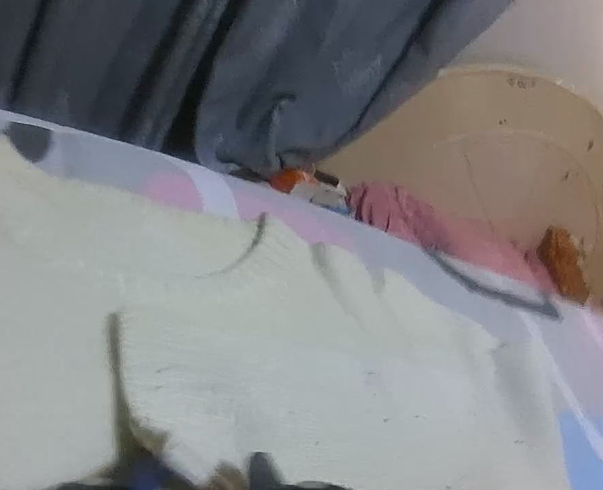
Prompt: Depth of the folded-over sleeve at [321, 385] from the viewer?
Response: ~22.4 centimeters

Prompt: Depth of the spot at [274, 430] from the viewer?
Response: ~18.8 centimeters

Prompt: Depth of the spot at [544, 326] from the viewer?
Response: ~49.0 centimeters

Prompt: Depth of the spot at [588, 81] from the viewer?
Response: ~143.4 centimeters

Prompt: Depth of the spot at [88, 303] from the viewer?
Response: ~18.5 centimeters

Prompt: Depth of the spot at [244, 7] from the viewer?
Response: ~100.9 centimeters

